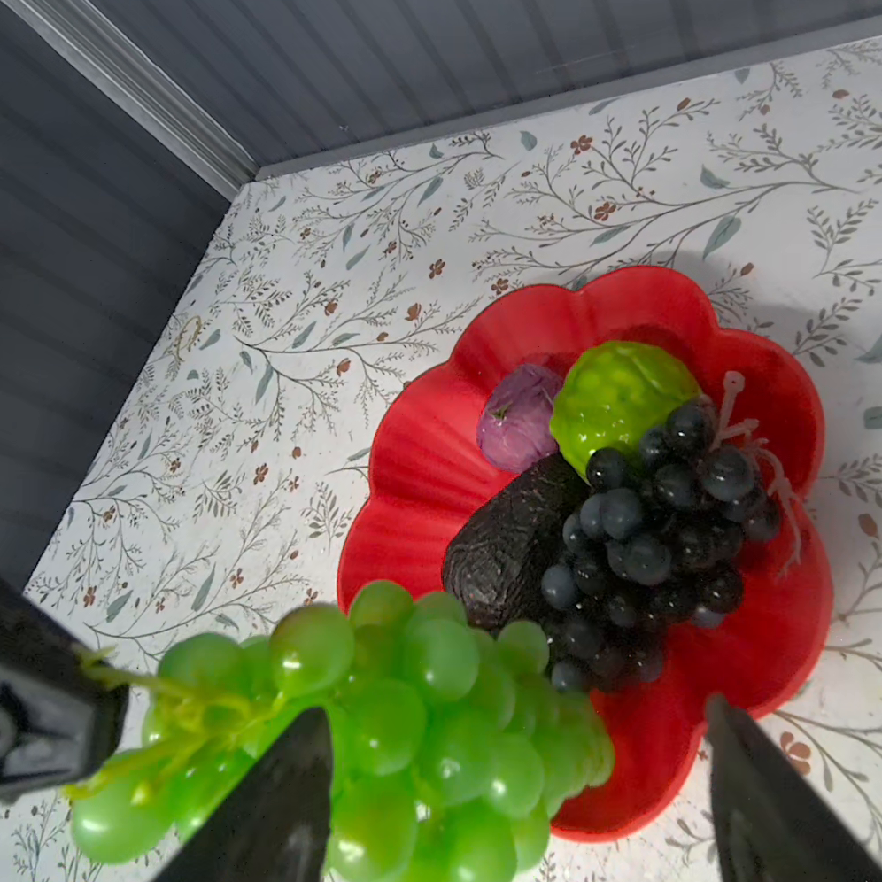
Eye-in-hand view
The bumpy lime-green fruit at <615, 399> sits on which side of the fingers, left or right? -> Easy: right.
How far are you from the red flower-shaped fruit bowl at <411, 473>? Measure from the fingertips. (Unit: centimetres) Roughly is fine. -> 27 centimetres in a straight line.
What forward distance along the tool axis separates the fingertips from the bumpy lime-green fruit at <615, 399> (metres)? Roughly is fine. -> 0.17 metres in the pointing direction.
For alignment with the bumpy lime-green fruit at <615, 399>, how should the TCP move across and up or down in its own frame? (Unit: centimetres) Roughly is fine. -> To line the gripper up with the bumpy lime-green fruit at <615, 399> in its own frame, it should move 4 centimetres to the right and 3 centimetres down.
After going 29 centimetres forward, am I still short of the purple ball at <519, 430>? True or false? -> False
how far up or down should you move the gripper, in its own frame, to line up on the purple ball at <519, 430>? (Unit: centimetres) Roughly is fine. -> In the gripper frame, the vertical correction needed to align with the purple ball at <519, 430> is 6 centimetres down.
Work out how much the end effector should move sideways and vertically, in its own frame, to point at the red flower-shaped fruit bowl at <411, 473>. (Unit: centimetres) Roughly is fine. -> It's 7 centimetres to the left and 11 centimetres down in the gripper's frame.
